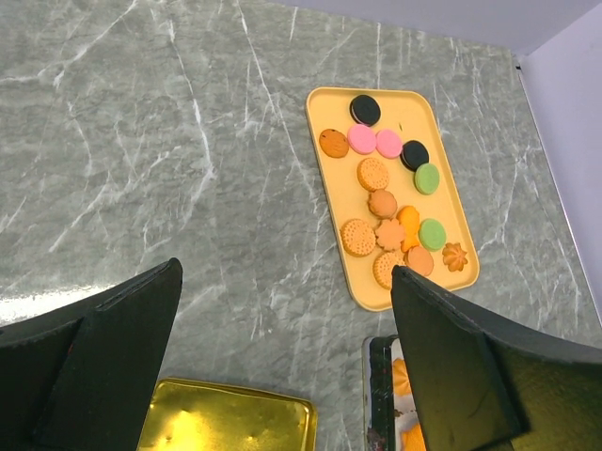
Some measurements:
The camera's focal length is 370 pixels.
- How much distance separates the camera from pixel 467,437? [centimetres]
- It's 8.2 centimetres away.
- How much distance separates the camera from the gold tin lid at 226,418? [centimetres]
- It's 36.3 centimetres away.
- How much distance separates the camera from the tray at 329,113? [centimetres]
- It's 51.1 centimetres away.
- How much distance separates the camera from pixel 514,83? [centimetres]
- It's 71.3 centimetres away.
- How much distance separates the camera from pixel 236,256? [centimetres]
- It's 41.2 centimetres away.
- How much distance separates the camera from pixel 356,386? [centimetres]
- It's 42.7 centimetres away.
